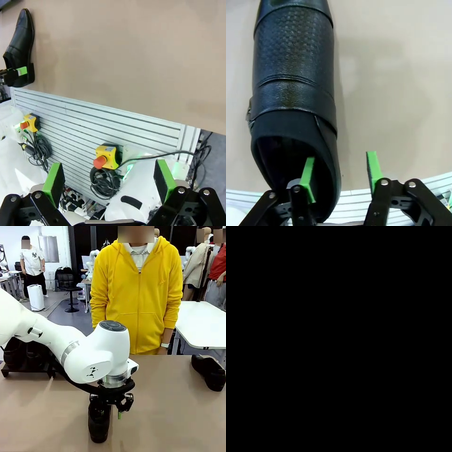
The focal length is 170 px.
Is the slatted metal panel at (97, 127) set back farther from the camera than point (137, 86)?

yes

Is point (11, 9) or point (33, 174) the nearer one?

point (11, 9)

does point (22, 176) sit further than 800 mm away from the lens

yes

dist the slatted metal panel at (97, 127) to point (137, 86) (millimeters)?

328 mm

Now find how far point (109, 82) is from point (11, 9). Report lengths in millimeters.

548 mm

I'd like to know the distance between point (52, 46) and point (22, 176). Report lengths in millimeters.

1021 mm

